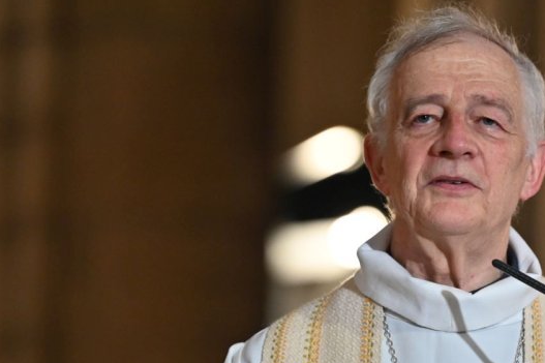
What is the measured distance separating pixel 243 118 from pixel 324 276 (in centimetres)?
113

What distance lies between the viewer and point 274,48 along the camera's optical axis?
1724 cm

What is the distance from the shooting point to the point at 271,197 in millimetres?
17120

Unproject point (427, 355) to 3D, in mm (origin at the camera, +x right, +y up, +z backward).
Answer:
(283, -317, -7209)

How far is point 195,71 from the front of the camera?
17.0m

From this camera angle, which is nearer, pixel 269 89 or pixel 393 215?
pixel 393 215

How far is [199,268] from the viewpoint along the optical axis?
16.8m

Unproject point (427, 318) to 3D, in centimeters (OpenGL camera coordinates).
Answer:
(28, -25, -719)

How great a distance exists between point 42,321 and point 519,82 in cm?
974

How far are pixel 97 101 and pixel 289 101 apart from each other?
834 mm

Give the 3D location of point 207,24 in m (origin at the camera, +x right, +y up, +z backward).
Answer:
(-0.28, 0.68, -17.05)

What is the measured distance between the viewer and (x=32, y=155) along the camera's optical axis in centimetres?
1713

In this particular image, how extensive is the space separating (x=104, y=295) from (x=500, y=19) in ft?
14.8

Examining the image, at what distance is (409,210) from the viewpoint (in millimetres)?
6930

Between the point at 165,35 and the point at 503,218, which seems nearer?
the point at 503,218

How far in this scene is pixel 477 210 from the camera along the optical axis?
6840 mm

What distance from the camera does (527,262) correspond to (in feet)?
23.5

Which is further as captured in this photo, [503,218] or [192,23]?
[192,23]

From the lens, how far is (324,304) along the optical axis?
7.48 m

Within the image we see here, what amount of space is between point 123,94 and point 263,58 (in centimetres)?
77

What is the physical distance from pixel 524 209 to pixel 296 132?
4.06 meters
